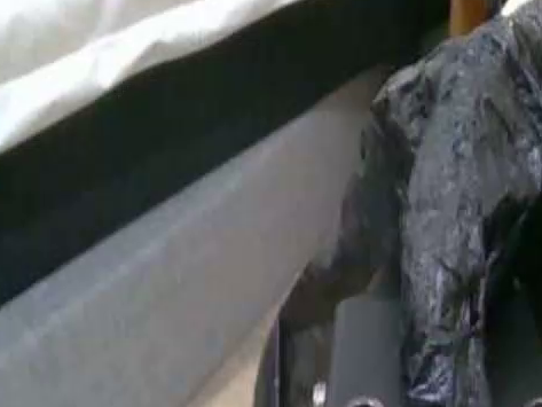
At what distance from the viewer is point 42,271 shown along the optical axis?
0.529 metres

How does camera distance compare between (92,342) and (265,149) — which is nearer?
(92,342)

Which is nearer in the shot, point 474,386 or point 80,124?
point 474,386

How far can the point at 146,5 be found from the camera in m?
0.483

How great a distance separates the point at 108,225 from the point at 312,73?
0.992ft

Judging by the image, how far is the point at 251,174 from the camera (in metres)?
0.687

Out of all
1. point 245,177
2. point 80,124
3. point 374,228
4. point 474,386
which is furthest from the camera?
point 245,177

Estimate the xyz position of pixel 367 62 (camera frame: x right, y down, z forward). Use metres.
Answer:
(0.141, -0.153, 0.820)

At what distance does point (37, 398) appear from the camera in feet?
1.711

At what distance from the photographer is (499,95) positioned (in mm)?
111

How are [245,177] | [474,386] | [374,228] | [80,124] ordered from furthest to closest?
1. [245,177]
2. [80,124]
3. [374,228]
4. [474,386]

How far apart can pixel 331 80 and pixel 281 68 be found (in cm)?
11.2

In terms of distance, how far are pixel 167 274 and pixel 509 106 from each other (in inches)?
20.72

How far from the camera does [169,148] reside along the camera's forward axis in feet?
1.955

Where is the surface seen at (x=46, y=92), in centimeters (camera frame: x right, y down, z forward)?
(-16.0, -5.9, 45.3)

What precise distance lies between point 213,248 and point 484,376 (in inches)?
22.52

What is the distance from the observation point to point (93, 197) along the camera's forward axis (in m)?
0.548

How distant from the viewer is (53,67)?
0.451 m

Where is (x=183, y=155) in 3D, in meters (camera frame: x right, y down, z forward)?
(-0.087, -0.036, 0.612)

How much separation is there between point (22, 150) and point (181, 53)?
14.1cm

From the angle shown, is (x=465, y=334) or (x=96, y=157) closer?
(x=465, y=334)

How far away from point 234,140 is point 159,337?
0.602 ft

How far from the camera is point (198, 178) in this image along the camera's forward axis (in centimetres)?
63.7
